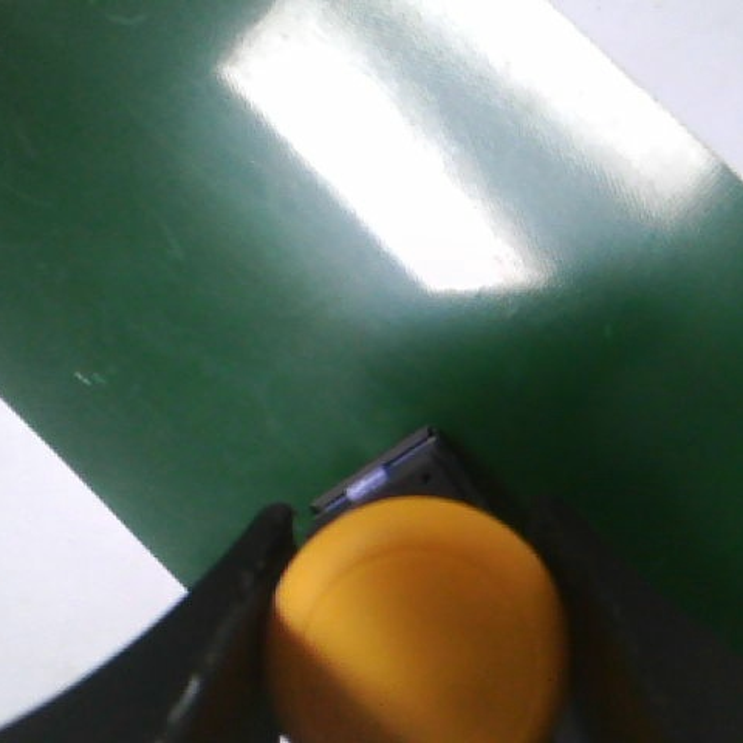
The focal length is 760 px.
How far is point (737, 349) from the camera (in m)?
0.159
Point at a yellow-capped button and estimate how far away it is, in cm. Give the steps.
Location: (415, 635)
Edge pixels: (271, 619), (564, 619)
Size in pixels = 564 - 271 = 293 px
Real size ~ 3.4 cm
Depth = focal length * real size / size in pixels = 760 * 3.4 / 293 = 8.8 cm
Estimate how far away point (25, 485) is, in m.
0.257
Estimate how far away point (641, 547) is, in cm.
16.4
